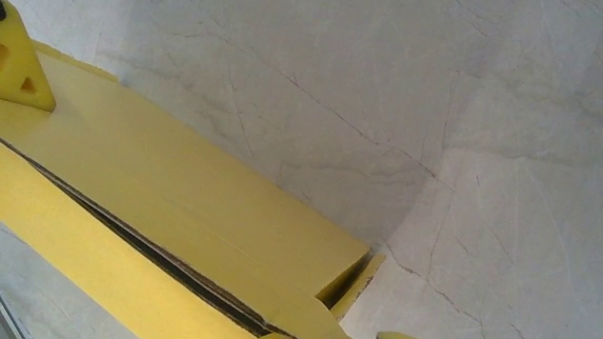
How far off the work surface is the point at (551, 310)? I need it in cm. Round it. approx. 0 cm
